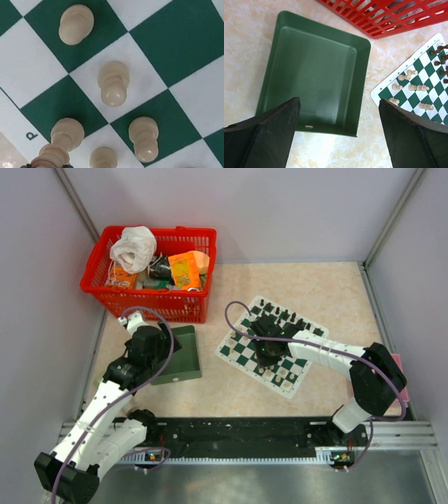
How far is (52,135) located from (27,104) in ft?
0.083

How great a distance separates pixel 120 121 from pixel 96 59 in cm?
3.9

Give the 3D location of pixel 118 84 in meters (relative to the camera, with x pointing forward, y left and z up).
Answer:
(0.152, -0.003, 0.000)

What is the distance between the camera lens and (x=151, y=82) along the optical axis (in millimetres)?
174

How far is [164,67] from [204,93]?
0.085 ft

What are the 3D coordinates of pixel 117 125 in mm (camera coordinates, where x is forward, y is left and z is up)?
(183, -3, -24)

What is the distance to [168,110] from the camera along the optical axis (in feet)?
0.592

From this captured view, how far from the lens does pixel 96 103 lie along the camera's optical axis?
0.178m

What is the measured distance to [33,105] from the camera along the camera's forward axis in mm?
178

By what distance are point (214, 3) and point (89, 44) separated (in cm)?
6.0

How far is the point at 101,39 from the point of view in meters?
0.165

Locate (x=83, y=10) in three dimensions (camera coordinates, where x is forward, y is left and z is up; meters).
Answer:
(0.154, 0.013, 0.034)

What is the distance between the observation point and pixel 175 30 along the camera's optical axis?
0.539 ft

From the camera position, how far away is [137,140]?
0.165 m

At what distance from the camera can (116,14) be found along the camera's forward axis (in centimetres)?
16.1

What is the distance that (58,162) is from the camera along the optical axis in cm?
14.1

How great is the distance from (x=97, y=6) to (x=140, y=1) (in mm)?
20

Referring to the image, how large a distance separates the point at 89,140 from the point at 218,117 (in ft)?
0.235
